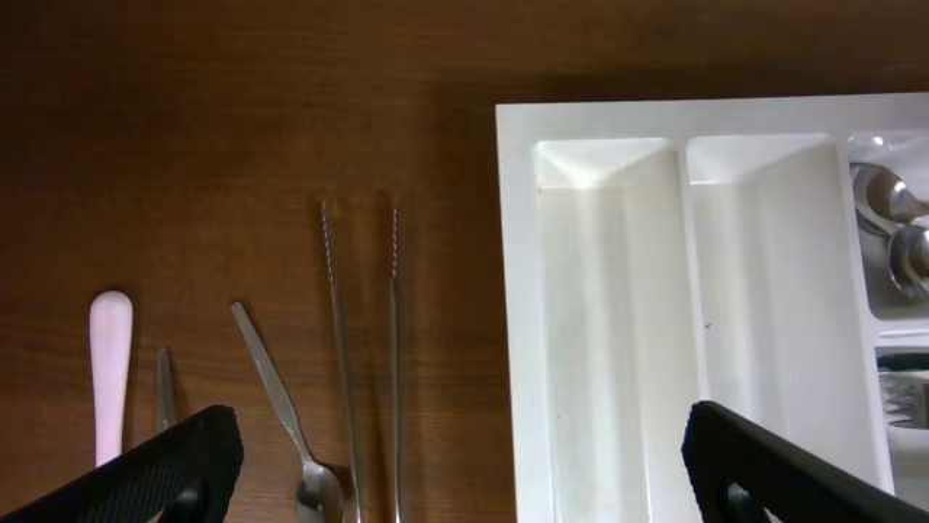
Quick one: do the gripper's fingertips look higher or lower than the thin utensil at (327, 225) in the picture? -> In the picture, the gripper's fingertips appear lower than the thin utensil at (327, 225).
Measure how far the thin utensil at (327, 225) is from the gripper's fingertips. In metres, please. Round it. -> The gap is 0.21 metres.
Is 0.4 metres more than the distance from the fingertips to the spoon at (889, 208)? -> yes
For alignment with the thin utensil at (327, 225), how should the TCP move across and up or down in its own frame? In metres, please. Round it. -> You'd move 0.08 metres to the left and 0.03 metres down.
